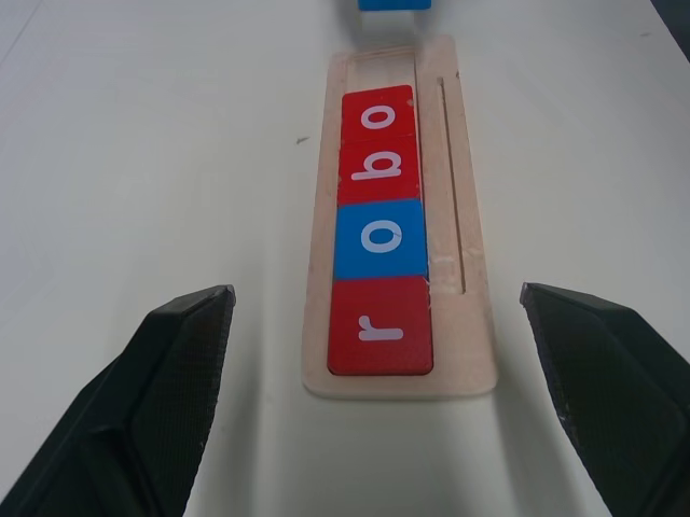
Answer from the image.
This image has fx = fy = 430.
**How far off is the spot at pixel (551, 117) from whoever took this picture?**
~165 mm

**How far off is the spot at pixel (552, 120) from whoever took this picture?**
~165 mm

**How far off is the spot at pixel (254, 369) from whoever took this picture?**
~136 mm

